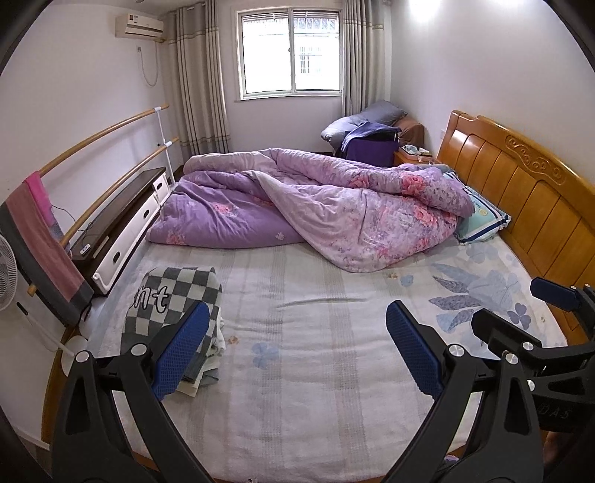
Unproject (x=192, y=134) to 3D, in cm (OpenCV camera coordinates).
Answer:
(-152.7, -153.3, 279.6)

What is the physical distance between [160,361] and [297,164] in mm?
1370

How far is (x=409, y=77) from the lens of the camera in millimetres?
1944

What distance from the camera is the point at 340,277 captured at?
840mm

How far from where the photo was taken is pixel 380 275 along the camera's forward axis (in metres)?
0.835

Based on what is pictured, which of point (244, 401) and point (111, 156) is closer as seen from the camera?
point (244, 401)

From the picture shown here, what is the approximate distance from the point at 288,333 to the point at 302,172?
96.8 centimetres

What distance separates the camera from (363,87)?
8.167 feet

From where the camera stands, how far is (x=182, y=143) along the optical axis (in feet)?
9.432

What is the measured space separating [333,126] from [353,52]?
114.6 cm

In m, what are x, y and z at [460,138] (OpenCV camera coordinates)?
(1.243, -0.784, 1.292)

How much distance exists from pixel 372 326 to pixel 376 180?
0.679 metres

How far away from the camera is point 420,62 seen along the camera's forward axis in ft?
5.354

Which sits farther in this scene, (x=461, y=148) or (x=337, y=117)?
(x=337, y=117)

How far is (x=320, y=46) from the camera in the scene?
2.270 meters

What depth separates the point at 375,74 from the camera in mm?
2382

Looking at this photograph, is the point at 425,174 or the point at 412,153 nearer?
the point at 425,174

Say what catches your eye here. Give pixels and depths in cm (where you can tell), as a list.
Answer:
- window (290, 52)
- purple floral quilt (334, 208): 96.4 cm
- checkered blanket (175, 297): 55.7 cm
- bare striped bed sheet (298, 372): 56.5 cm
